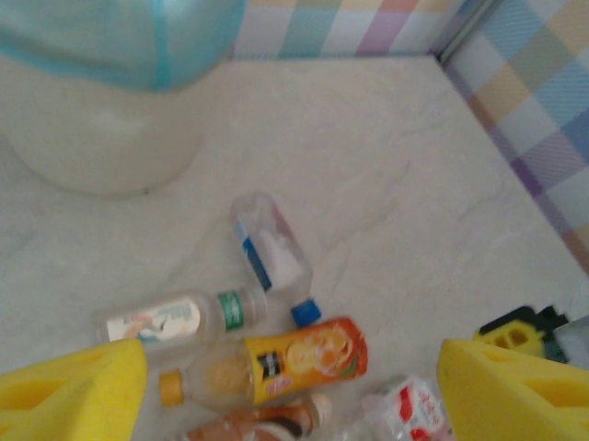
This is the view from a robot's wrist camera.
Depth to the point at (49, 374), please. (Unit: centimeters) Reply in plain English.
In this image, the depth of the point at (49, 374) is roughly 7.1 cm.
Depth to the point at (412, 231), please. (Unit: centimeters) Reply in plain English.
In this image, the depth of the point at (412, 231) is roughly 54.4 cm.
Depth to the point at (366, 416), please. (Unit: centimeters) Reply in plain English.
In this image, the depth of the point at (366, 416) is roughly 39.5 cm.
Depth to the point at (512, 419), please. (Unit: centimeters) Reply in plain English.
In this image, the depth of the point at (512, 419) is roughly 6.4 cm.
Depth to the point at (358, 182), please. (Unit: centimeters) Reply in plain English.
In this image, the depth of the point at (358, 182) is roughly 55.3 cm.
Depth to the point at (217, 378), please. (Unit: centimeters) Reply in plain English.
In this image, the depth of the point at (217, 378) is roughly 33.0 cm.
